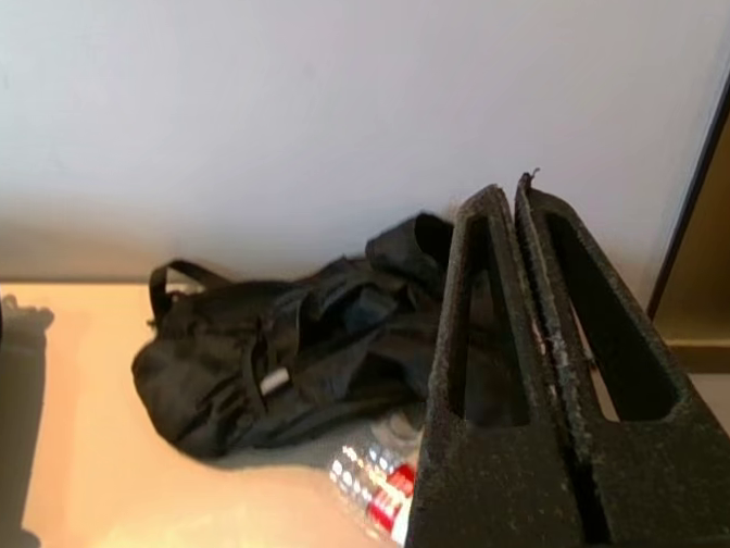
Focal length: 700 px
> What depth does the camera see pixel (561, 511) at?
~73 mm
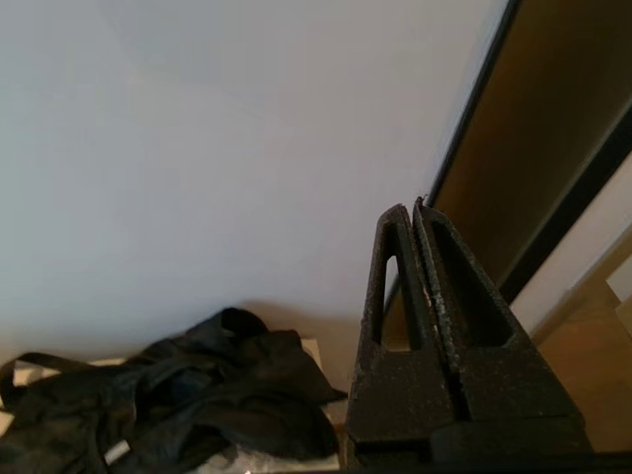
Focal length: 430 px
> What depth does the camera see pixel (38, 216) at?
~513 mm
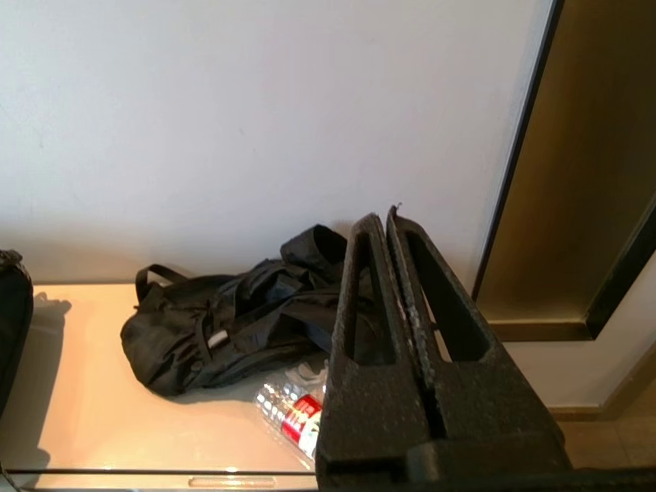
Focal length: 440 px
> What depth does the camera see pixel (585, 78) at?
~550 mm
